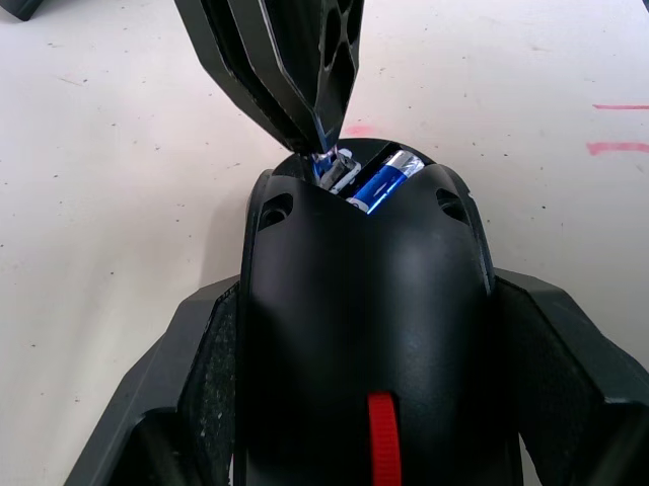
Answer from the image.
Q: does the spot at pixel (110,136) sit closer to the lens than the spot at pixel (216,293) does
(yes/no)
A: no
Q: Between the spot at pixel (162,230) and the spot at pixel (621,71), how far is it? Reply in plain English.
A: They're about 17.8 cm apart.
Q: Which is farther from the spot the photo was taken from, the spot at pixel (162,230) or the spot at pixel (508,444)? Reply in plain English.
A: The spot at pixel (162,230) is more distant.
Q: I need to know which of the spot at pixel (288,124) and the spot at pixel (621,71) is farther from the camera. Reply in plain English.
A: The spot at pixel (621,71).
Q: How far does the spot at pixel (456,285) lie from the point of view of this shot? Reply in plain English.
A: Maybe 8.3 cm.
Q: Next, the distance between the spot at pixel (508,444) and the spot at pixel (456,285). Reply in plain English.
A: They're about 3.2 cm apart.
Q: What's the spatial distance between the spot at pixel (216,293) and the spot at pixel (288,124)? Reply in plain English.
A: Close to 4.1 cm.
